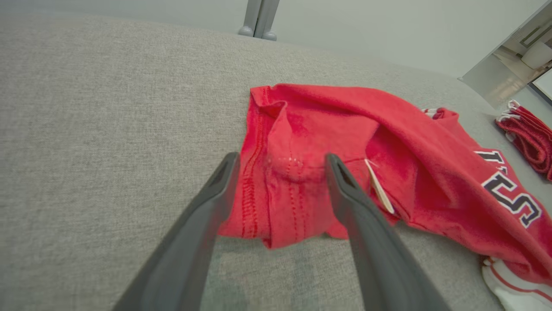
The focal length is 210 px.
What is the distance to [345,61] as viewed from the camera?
0.339m

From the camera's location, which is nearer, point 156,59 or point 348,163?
point 348,163

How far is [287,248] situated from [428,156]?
10.9cm

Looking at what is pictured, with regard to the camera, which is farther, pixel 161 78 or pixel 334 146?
pixel 161 78

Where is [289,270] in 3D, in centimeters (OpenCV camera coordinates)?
(0.8, 7.5, 12.9)

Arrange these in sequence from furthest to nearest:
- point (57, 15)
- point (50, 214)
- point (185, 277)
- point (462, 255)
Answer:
point (57, 15)
point (462, 255)
point (50, 214)
point (185, 277)

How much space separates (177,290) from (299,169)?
0.257 feet

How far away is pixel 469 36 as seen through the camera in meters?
0.761

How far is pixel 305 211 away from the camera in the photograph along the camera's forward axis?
115 mm

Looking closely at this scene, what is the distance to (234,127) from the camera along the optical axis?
0.176 m

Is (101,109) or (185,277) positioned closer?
(185,277)

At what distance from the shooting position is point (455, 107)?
0.368 metres

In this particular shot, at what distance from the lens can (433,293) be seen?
50 millimetres

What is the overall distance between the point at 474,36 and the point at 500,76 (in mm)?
2695

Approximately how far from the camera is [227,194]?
85 mm

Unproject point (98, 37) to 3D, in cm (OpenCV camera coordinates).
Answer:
(-17.2, -10.8, 19.6)

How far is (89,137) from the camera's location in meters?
0.135

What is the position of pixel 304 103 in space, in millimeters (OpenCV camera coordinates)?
(23, -37, 170)

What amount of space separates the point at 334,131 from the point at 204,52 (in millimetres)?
176

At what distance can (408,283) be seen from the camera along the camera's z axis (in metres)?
0.053

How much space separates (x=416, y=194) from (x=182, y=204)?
16.3 cm

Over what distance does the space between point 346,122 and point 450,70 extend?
1104 mm

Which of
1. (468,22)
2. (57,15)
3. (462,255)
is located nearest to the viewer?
(462,255)
